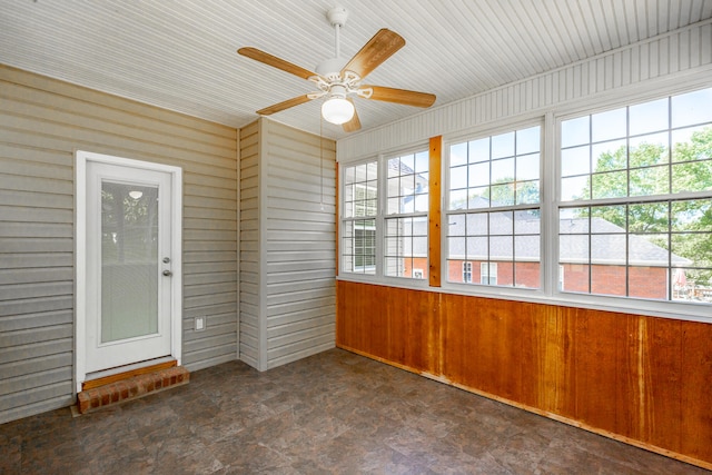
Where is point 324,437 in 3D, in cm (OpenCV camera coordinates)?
(-23, 147, 244)

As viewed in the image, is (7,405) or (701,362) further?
(7,405)

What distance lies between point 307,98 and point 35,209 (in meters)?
2.49

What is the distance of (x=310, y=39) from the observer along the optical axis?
2330 mm

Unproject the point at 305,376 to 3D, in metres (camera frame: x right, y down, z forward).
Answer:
(-0.54, 1.47, 3.52)

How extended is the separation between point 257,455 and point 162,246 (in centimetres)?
231

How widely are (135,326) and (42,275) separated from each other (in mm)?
888

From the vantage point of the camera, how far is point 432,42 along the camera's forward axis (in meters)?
2.40

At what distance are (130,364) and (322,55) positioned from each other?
133 inches

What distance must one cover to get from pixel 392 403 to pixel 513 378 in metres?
1.09

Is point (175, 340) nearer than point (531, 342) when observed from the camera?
No

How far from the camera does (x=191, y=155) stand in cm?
363

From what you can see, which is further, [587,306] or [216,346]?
[216,346]

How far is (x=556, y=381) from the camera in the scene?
8.88ft

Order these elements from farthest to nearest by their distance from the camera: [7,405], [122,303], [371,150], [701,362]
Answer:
[371,150] → [122,303] → [7,405] → [701,362]

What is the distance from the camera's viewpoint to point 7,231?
263 centimetres

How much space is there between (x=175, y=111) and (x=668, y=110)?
169 inches

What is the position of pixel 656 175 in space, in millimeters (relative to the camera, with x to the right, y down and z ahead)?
(2150, -445, 2377)

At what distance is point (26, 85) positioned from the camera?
2.70m

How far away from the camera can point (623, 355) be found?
2.42 m

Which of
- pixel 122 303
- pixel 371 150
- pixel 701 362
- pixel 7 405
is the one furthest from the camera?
pixel 371 150

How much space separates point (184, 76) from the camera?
9.25ft

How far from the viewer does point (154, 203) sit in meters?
3.44
